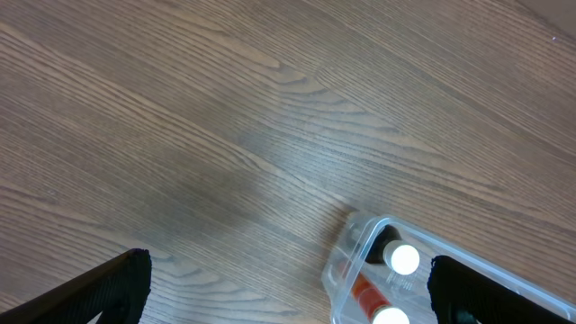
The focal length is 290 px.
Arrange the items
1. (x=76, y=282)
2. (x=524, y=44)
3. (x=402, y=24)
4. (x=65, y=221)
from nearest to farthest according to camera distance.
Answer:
(x=76, y=282) → (x=65, y=221) → (x=402, y=24) → (x=524, y=44)

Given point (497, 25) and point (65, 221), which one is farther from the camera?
point (497, 25)

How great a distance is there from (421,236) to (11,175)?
1.722ft

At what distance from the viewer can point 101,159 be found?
353 millimetres

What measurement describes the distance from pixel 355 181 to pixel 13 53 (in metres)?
0.441

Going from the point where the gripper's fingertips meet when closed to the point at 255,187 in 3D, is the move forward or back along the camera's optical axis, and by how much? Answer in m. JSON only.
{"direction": "forward", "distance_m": 0.283}

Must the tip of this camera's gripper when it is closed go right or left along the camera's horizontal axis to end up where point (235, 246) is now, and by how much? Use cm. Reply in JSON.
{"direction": "left", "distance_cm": 6.9}

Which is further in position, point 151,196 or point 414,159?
point 414,159

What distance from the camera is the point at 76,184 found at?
13.77 inches

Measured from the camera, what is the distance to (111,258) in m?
0.356

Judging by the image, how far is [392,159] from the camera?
0.403 metres

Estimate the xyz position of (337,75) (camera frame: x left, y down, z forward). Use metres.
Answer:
(-0.064, -0.117, 0.390)

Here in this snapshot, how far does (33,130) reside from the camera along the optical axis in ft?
1.123

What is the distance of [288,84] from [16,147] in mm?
333

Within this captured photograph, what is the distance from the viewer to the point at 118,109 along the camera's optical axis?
35.4cm

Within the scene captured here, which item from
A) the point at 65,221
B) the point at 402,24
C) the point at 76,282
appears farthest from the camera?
the point at 402,24

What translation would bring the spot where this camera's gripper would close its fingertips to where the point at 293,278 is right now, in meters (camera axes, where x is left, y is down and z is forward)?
(-0.007, 0.120, 0.292)

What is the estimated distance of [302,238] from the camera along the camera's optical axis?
1.272ft

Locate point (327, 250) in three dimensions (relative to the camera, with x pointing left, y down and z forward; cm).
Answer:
(-5.1, 11.8, 39.3)

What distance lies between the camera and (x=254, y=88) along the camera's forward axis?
1.233ft

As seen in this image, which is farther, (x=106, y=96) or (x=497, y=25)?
(x=497, y=25)

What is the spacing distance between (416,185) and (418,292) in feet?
0.502

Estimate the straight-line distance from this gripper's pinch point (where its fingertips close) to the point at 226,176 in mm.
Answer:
289

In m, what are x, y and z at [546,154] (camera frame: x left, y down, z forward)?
(-0.388, -0.013, 0.436)

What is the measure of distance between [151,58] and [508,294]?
15.69 inches

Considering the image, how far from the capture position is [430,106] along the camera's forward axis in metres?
0.409

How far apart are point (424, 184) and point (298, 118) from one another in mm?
200
